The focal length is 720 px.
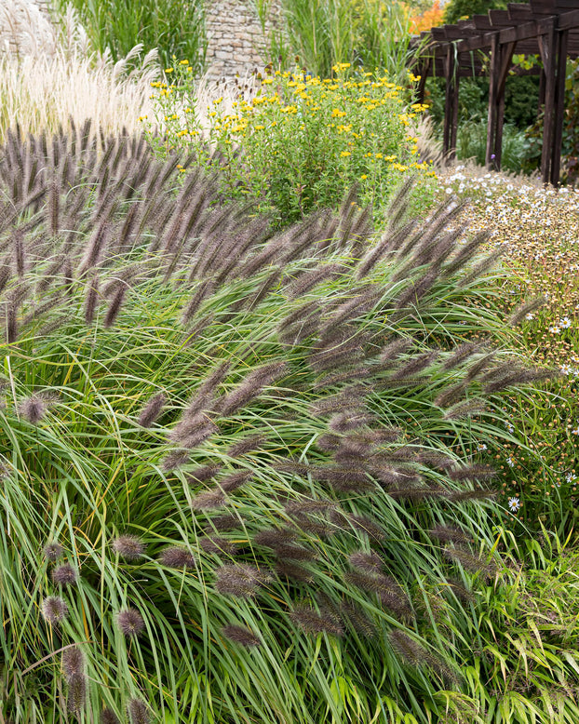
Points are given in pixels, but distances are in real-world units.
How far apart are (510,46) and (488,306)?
9.58 metres

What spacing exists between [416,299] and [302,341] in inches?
15.4

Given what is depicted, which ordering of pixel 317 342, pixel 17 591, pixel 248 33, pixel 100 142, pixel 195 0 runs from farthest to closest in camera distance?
pixel 248 33 → pixel 195 0 → pixel 100 142 → pixel 317 342 → pixel 17 591

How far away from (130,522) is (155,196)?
1.48 meters

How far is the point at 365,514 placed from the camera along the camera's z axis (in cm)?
180

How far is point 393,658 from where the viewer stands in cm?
168

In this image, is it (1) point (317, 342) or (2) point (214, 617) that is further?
(1) point (317, 342)

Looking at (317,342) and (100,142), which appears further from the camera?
(100,142)

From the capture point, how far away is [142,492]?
5.84 ft

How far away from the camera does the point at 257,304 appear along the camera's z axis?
211 cm

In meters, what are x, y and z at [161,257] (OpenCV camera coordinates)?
(-0.42, -0.34, 2.34)

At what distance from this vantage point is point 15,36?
891cm

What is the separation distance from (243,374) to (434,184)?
2.90 meters

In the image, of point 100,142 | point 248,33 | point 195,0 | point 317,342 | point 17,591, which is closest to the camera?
point 17,591

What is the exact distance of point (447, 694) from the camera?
1.64 meters

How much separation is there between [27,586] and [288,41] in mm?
12131

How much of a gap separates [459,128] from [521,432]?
1596 cm

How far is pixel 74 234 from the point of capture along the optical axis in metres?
2.65

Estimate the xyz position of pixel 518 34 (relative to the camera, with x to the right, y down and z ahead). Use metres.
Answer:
(3.25, -4.64, 10.14)

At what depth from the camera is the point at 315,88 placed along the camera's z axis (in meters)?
4.80

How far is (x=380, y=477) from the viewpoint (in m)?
1.58

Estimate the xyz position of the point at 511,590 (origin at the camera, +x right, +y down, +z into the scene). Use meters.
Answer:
(0.59, 0.60, 1.89)

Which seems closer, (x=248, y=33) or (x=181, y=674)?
(x=181, y=674)
